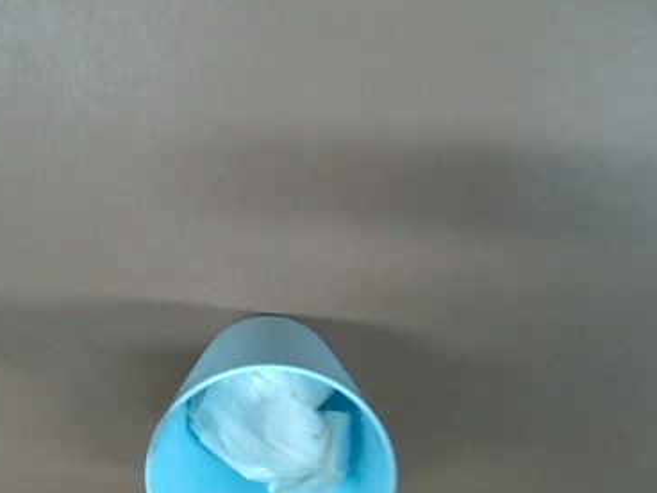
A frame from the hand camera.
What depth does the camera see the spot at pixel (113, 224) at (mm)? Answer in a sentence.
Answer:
The depth of the spot at pixel (113, 224) is 268 millimetres.
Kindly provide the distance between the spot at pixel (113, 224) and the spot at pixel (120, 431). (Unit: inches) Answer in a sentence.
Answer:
The distance separating the spot at pixel (113, 224) and the spot at pixel (120, 431) is roughly 3.6 inches.
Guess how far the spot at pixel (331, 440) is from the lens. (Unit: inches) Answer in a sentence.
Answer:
The depth of the spot at pixel (331, 440) is 9.6 inches.
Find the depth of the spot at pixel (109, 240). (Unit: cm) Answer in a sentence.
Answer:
The z-distance from the camera to the spot at pixel (109, 240) is 26.9 centimetres.
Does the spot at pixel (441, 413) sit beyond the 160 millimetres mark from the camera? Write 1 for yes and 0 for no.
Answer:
1
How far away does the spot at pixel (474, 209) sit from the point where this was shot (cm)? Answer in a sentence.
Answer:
From where the picture was taken, the spot at pixel (474, 209) is about 28.2 centimetres away.
